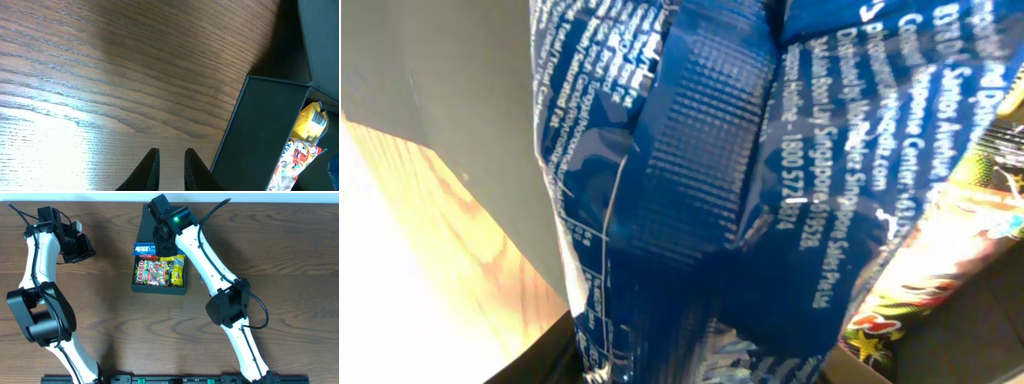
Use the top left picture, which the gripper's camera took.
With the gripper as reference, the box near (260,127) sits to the right.
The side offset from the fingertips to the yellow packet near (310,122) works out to 0.21 metres to the right.
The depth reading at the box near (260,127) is 0.21 metres.
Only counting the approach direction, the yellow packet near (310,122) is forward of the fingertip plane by 0.14 metres.
